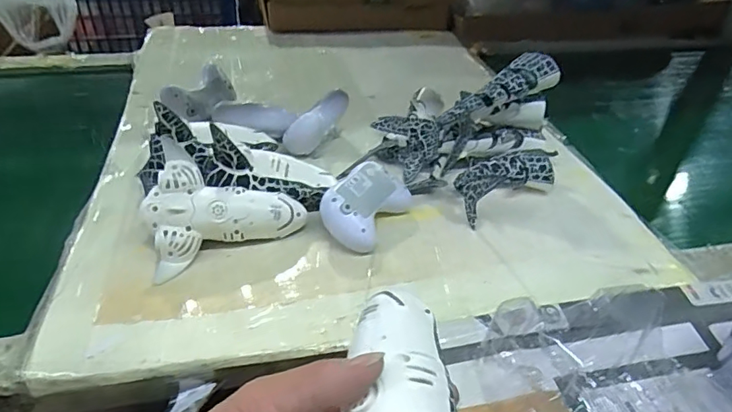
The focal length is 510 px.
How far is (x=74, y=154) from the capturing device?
694 mm

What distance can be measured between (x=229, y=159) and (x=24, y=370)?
0.257 metres

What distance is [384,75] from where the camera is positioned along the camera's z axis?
847mm

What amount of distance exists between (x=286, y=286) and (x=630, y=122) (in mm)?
664

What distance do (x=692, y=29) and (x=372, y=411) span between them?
1.389m

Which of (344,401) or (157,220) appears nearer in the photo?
(344,401)

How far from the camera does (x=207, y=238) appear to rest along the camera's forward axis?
511mm

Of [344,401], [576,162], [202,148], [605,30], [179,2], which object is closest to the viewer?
[344,401]

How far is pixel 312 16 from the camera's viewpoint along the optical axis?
1.029 meters

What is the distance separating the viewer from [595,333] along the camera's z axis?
0.449m

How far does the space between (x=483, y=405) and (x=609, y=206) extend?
1.024 feet

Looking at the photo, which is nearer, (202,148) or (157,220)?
(157,220)

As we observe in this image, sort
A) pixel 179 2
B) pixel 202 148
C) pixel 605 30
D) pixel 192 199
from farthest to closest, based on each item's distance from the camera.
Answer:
1. pixel 179 2
2. pixel 605 30
3. pixel 202 148
4. pixel 192 199

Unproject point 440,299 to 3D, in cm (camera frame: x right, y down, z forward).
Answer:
(6.9, 8.7, 47.7)

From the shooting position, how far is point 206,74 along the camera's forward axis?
0.743 m

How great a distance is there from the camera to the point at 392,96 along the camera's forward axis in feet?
2.760

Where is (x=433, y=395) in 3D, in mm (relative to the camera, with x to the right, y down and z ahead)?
(32, 89, 241)

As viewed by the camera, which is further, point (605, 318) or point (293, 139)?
point (293, 139)

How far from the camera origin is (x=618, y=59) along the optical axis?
1056 mm

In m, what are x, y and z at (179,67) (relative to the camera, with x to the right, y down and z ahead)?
(-0.338, -0.251, 0.931)

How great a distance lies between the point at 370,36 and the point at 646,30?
63.4 cm

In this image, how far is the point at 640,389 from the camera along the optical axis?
1.353 feet

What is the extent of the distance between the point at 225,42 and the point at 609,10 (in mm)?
825
